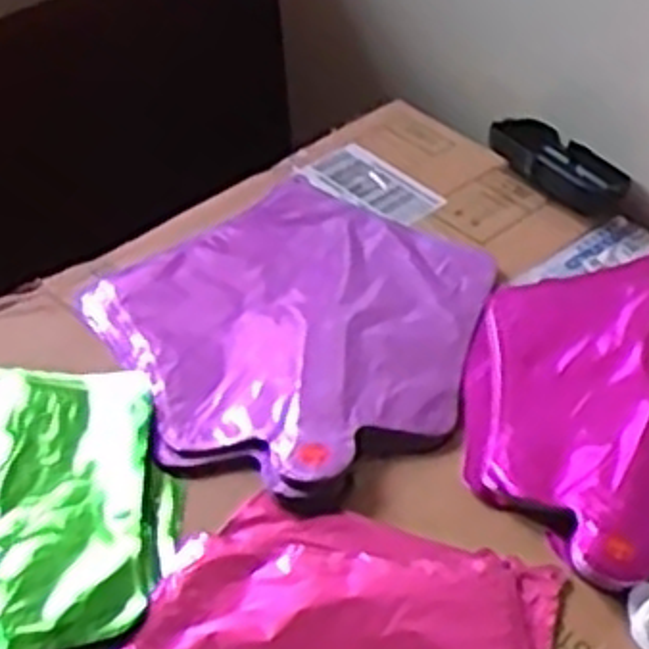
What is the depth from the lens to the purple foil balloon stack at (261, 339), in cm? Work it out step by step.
Edges: (152, 448), (494, 266)
Physical size parallel to the image plane ~ 23.6 cm
Apparent size = sqrt((494 - 152)**2 + (448 - 266)**2) = 387 px
Focal length ~ 1160 px
Distance = focal length * physical size / apparent size = 1160 * 23.6 / 387 = 70.7 cm
